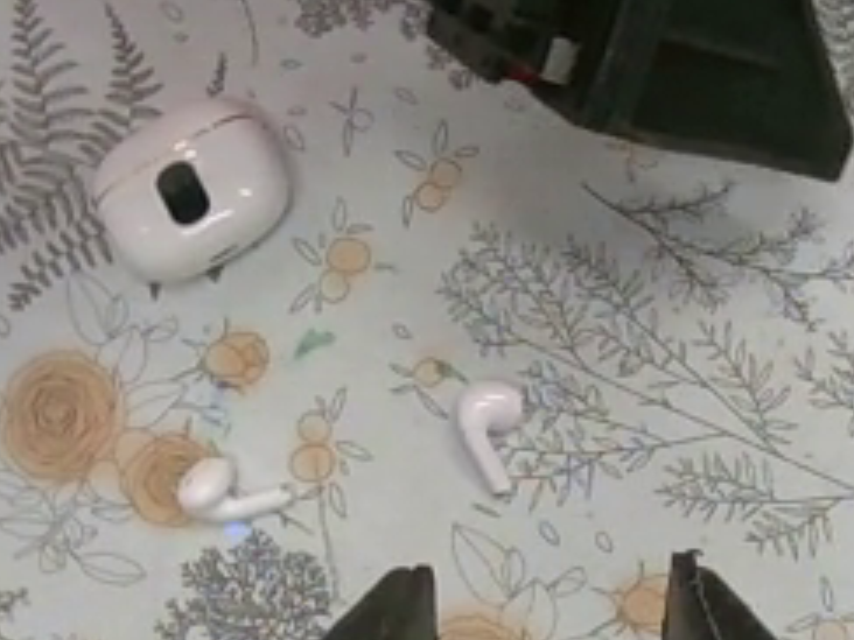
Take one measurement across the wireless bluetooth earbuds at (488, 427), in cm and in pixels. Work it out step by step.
Actual span ≈ 2.9 cm
Edges: (488, 382), (488, 487)
Span in pixels = 487 − 382 = 105 px
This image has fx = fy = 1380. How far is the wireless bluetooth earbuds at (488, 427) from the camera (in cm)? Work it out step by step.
Distance = focal length × actual span / span in pixels = 1380 × 2.9 / 105 = 38.1 cm
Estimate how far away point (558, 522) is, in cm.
37.8
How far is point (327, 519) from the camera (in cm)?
38.9
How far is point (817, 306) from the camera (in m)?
0.377
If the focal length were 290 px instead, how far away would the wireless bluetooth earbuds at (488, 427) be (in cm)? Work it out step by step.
Distance = focal length × actual span / span in pixels = 290 × 2.9 / 105 = 8.0 cm
